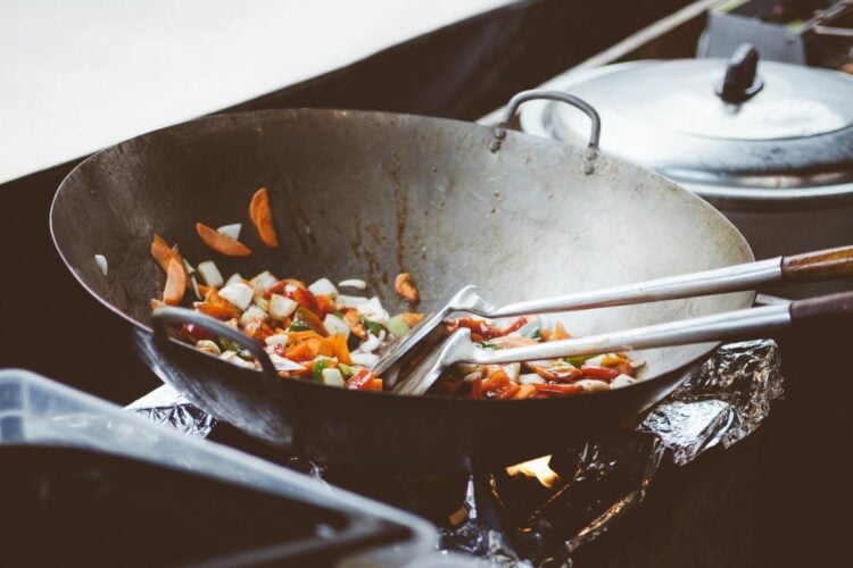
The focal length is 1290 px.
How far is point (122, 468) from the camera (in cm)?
57.4
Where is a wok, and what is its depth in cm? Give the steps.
Position in the image: (386, 235)
Edges: (56, 230), (750, 292)
Size in the image = √((750 − 56)² + (292 − 230)²) = 697 px
Physical size ≈ 48.9 cm
Depth = focal length × physical size ÷ size in the image = 1290 × 48.9 ÷ 697 = 90.5 cm
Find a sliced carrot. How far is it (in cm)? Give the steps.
Position in the image: (263, 218)
Edges: (256, 191), (273, 248)
Size in the image = √((273 − 256)² + (248 − 191)²) = 59 px
Physical size ≈ 4.3 cm
Depth = focal length × physical size ÷ size in the image = 1290 × 4.3 ÷ 59 = 94.0 cm
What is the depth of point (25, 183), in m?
0.870
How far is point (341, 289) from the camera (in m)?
0.963
